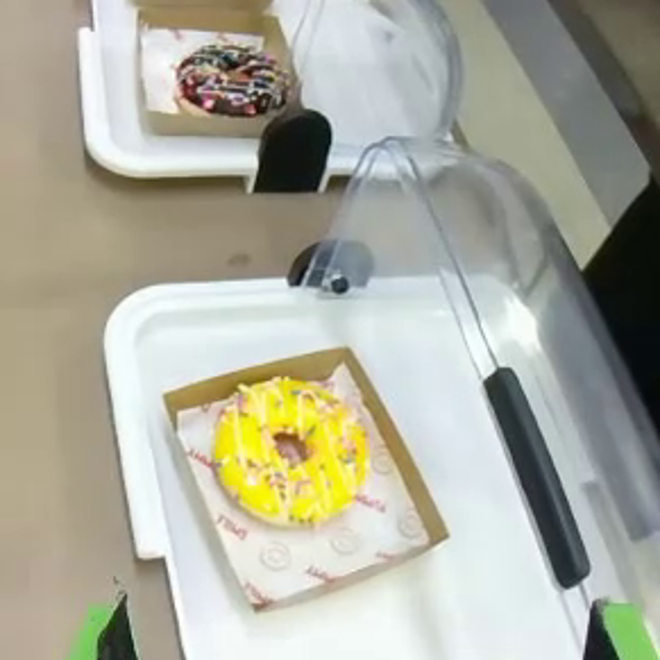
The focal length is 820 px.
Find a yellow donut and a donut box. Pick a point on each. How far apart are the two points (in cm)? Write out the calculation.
Yellow donut: at (289, 450), depth ≈ 49.4 cm
Donut box: at (391, 525), depth ≈ 49.6 cm
Offset in the image plane ≈ 7.7 cm
Depth offset = 49.6 − 49.4 = 0.2 cm
Straight-line distance = √(offset in the image plane² + depth offset²) = √(7.7² + 0.2²) = 7.7 cm
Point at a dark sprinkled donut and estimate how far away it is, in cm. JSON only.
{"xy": [223, 80], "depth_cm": 61.9}
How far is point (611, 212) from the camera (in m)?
2.227
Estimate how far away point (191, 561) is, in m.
0.454
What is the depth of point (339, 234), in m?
0.494
